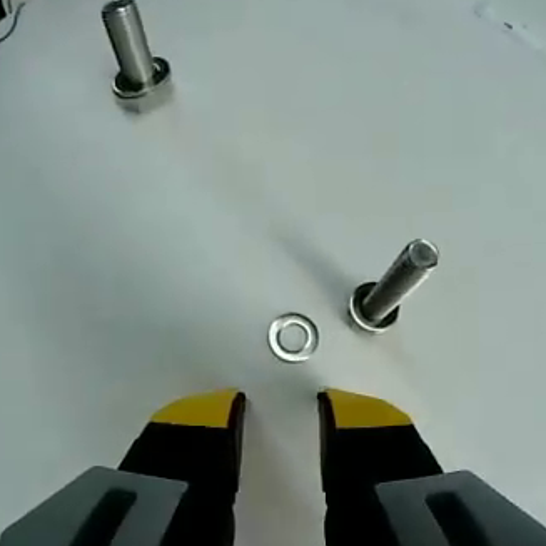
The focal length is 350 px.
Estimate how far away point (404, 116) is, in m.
0.184
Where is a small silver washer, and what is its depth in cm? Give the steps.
Position in the image: (299, 351)
Opposite edges: (267, 337), (318, 337)
Size in pixels = 318 - 267 = 51 px
Physical size: about 1.9 cm
Depth = focal length * physical size / size in pixels = 350 * 1.9 / 51 = 13.0 cm
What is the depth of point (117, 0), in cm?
13.9
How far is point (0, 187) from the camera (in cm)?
17.0
